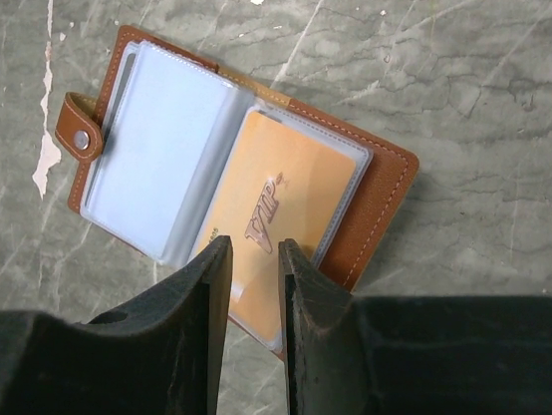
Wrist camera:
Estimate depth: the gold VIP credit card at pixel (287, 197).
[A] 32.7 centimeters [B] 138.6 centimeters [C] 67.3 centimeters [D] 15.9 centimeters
D
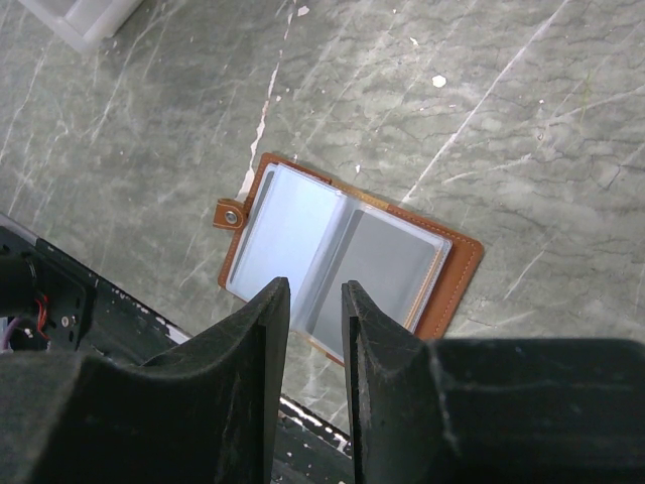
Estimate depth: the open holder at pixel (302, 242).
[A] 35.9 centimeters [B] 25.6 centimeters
B
